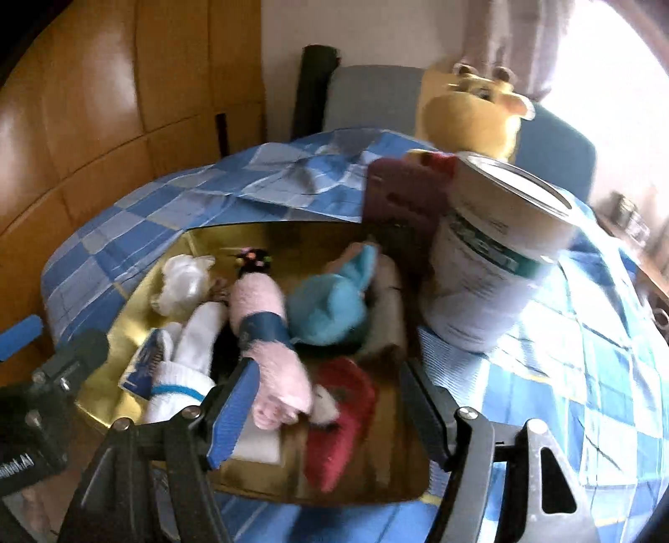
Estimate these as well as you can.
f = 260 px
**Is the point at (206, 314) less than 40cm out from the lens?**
yes

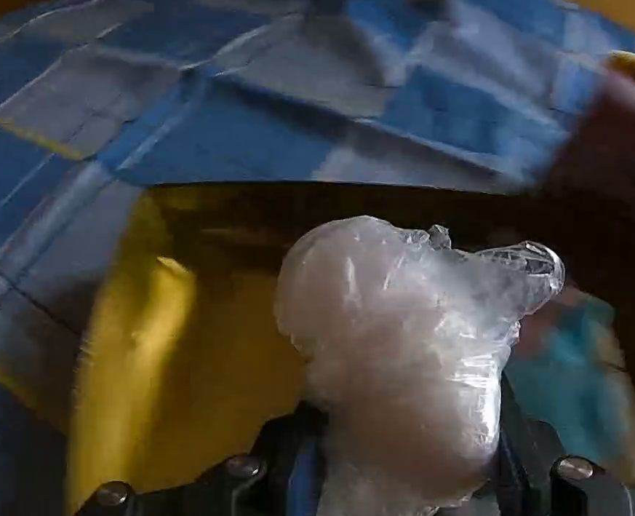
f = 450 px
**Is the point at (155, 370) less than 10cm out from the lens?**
no

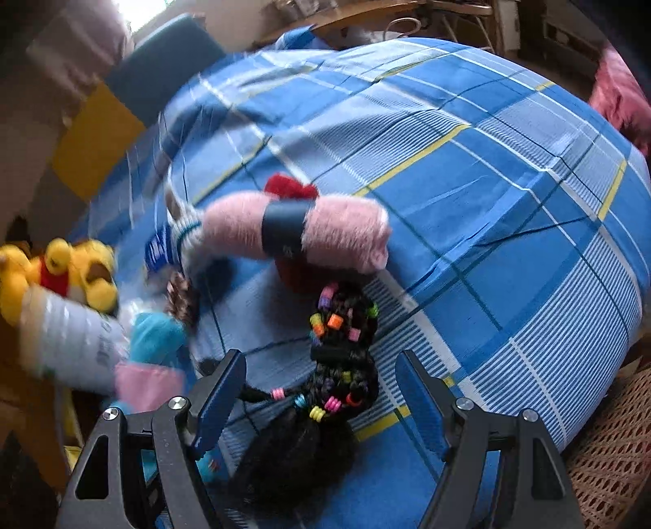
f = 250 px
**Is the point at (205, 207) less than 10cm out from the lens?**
no

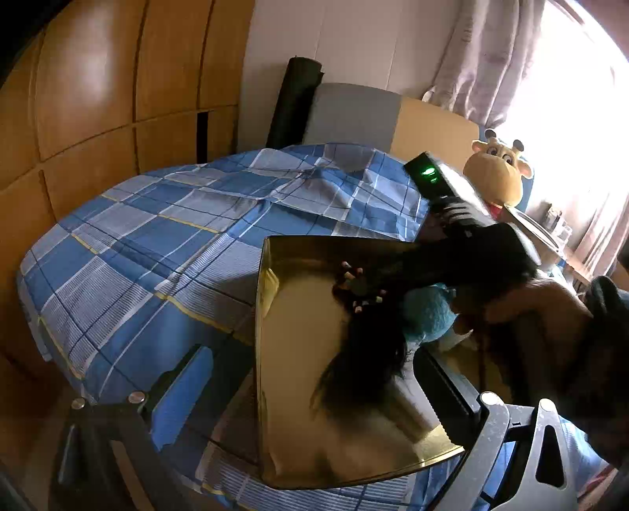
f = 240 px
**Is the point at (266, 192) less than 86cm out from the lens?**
yes

